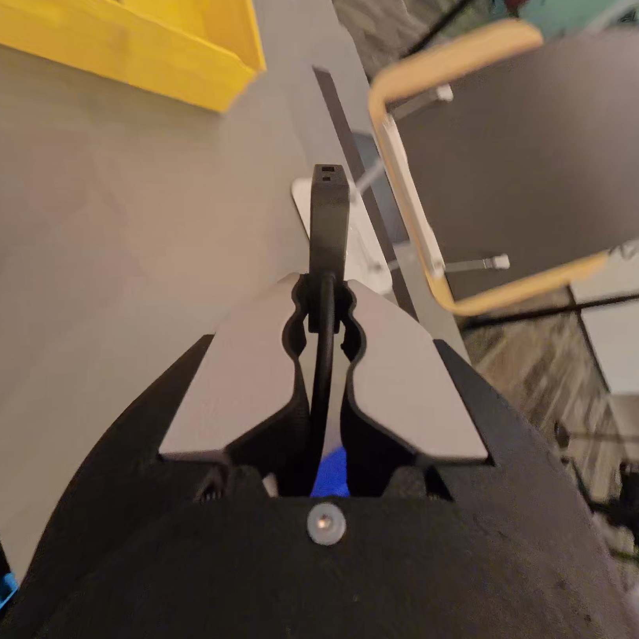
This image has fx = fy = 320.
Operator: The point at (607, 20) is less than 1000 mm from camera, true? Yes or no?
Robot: No.
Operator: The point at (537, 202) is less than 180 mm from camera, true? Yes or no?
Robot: No.
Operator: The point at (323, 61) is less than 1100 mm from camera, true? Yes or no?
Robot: Yes.
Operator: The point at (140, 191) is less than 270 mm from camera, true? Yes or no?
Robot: No.
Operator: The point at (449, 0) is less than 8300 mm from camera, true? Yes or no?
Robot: Yes.
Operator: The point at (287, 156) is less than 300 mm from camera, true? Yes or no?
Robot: No.
